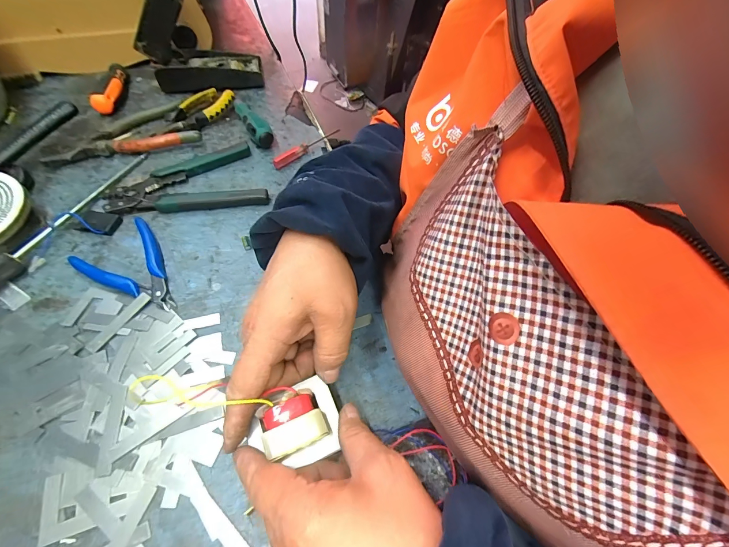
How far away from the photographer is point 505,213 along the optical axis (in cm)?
17.2

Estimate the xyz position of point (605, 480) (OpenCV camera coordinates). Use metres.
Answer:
(0.110, 0.094, 0.150)

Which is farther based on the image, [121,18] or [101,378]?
[121,18]

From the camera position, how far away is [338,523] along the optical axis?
161mm

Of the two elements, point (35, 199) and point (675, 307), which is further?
point (35, 199)

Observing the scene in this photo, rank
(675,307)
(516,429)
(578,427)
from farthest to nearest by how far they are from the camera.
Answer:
(516,429) → (578,427) → (675,307)

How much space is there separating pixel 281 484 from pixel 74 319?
27.8 cm

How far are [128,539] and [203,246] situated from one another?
26.3cm

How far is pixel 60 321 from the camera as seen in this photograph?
314 millimetres

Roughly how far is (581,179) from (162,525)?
1.168ft

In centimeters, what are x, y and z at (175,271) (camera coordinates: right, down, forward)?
(-20.4, -0.2, 35.4)

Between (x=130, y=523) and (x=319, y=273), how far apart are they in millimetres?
228

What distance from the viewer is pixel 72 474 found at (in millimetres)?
251

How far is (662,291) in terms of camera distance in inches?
4.78

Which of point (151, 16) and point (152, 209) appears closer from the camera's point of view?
point (152, 209)

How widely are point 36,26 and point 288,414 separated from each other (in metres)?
0.787

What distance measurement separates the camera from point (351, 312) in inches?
9.10

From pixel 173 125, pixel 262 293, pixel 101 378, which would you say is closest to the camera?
pixel 262 293

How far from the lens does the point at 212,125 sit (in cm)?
49.2

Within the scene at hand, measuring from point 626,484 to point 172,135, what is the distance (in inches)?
21.77

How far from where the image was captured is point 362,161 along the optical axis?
295mm

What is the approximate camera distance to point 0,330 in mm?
307

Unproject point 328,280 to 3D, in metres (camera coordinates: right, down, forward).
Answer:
(-0.025, 0.005, 0.231)
